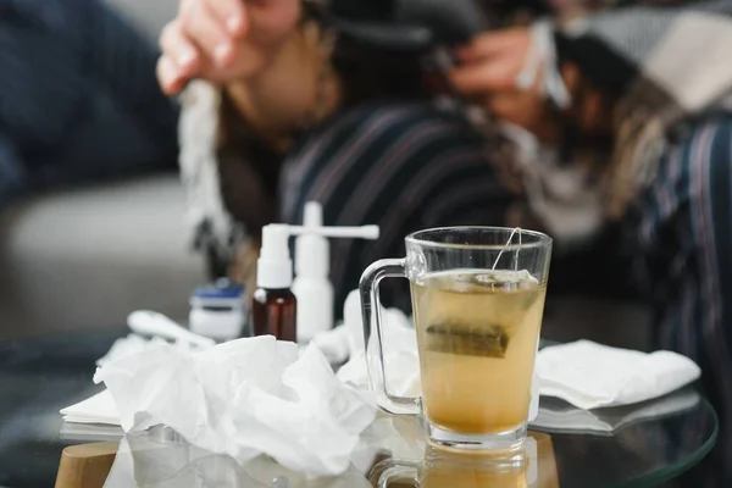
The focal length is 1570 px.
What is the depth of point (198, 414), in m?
0.844
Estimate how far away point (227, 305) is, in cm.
111.0
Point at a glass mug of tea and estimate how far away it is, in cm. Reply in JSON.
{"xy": [467, 330], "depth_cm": 84.1}
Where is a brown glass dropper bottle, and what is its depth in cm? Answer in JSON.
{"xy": [275, 287], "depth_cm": 99.3}
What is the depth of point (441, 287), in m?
0.845
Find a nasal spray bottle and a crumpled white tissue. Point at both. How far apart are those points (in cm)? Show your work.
Nasal spray bottle: at (317, 270), depth ≈ 109.7 cm
Crumpled white tissue: at (243, 401), depth ≈ 84.0 cm
Gap in the image plane ≈ 7.3 cm
Depth gap = 109.7 - 84.0 = 25.7 cm
Total distance = √(gap in the image plane² + depth gap²) = √(7.3² + 25.7²) = 26.7 cm
